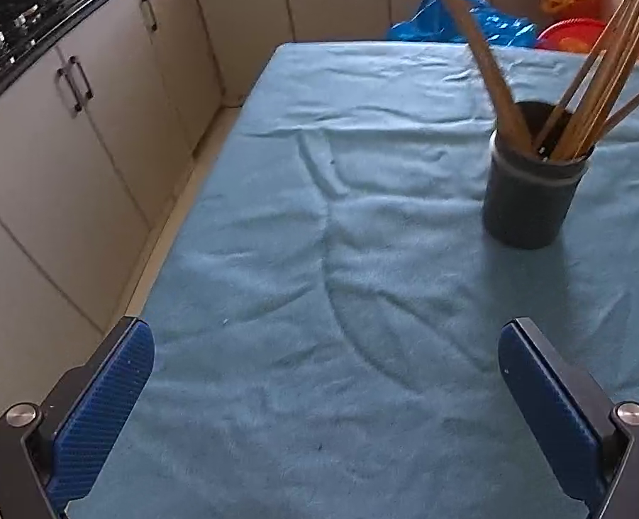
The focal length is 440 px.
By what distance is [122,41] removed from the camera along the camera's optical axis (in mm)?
1043

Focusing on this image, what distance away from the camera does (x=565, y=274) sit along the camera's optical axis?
0.322m

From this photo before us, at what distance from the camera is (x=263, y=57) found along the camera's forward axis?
5.191ft

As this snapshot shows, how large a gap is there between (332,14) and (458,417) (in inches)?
58.07

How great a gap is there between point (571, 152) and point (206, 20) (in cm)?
158.5

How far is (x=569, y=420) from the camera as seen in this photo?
0.247 feet

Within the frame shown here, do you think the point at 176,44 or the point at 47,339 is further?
the point at 176,44

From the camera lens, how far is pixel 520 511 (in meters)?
0.224

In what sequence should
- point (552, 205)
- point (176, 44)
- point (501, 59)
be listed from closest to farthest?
1. point (552, 205)
2. point (501, 59)
3. point (176, 44)

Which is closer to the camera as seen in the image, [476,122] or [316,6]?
[476,122]

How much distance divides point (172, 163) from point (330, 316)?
1.268m

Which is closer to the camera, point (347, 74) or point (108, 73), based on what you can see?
point (347, 74)

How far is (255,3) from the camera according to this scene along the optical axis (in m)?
1.384

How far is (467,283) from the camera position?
333 millimetres

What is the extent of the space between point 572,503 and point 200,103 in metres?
1.677

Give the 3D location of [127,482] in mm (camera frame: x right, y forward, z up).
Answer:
(-136, 264, -165)

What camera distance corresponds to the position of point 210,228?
0.402 meters

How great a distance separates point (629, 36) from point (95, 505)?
0.517 metres

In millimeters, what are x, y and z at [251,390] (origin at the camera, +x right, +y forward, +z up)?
(-49, 303, -95)

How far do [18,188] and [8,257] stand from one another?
150mm

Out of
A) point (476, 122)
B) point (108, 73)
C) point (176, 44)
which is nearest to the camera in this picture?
point (476, 122)

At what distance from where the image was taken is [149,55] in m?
1.189

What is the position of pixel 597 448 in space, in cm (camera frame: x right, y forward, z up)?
(5.2, 6.5, -3.8)
